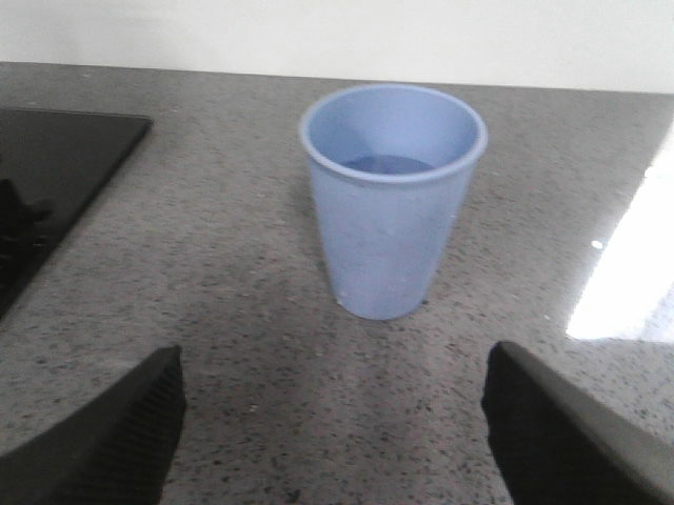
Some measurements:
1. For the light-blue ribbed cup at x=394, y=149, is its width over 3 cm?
Yes
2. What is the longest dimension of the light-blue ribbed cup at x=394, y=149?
11.2 cm
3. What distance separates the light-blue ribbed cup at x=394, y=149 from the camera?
27.8 cm
